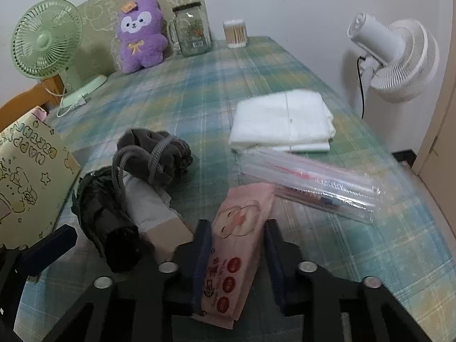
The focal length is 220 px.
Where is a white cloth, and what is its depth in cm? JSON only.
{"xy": [294, 120], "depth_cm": 17.7}
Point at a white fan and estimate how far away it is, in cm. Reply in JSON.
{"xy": [399, 65], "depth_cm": 40.9}
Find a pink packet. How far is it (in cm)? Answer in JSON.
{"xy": [243, 212], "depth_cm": 12.1}
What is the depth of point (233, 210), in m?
0.13
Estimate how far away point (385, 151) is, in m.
0.17
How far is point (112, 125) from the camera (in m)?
0.29
